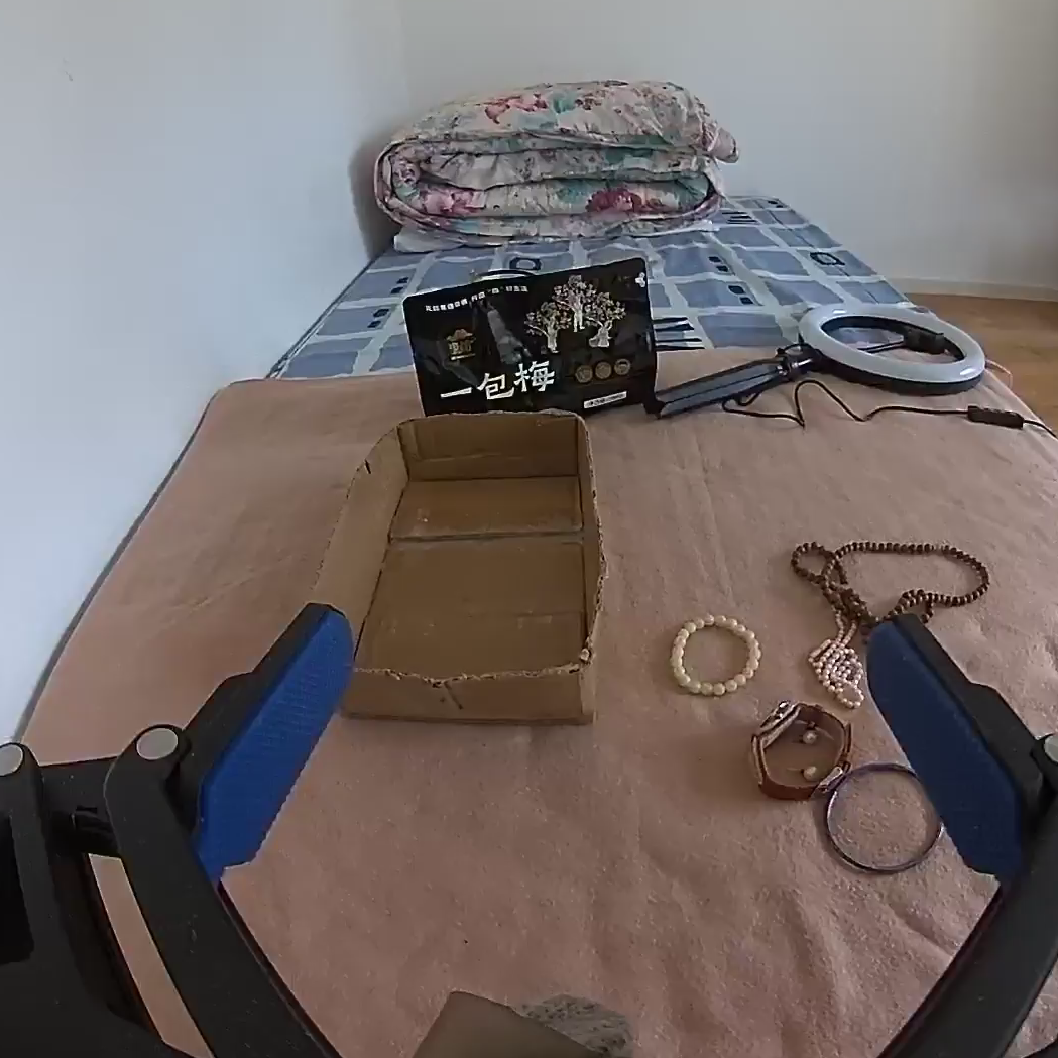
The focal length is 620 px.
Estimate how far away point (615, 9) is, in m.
1.40
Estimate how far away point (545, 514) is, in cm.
49.4
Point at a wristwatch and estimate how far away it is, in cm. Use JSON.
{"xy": [800, 749], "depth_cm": 31.2}
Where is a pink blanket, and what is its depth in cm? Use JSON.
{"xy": [614, 862], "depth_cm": 26.4}
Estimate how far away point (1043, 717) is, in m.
0.30
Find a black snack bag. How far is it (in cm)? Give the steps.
Position in the image: (564, 339)
Opposite edges: (414, 356), (652, 331)
Size in the image = sqrt((652 - 414)^2 + (356 - 331)^2) = 239 px
Actual size ≈ 23.2 cm
Distance from the camera = focal length * actual size / size in the image = 620 * 23.2 / 239 = 60.2 cm
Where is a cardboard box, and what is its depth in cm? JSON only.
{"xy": [463, 563], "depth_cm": 44.7}
